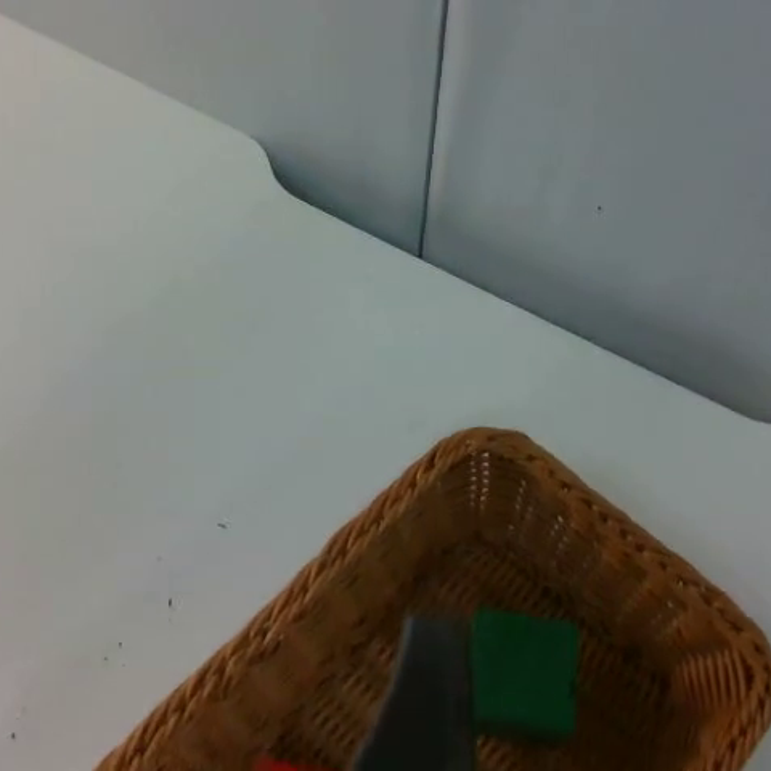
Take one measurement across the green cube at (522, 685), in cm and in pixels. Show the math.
Actual span ~ 5.3 cm
Endpoints: (520, 736), (526, 615)
Apparent span = sqrt((526 - 520)**2 + (736 - 615)**2) = 121 px
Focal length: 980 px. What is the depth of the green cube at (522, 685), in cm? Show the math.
Distance = focal length * actual span / apparent span = 980 * 5.3 / 121 = 42.9 cm
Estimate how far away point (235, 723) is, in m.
0.458
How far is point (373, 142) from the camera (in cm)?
61.8
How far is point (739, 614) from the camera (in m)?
0.451
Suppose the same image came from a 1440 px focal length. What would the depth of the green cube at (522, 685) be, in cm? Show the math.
Distance = focal length * actual span / apparent span = 1440 * 5.3 / 121 = 63.1 cm
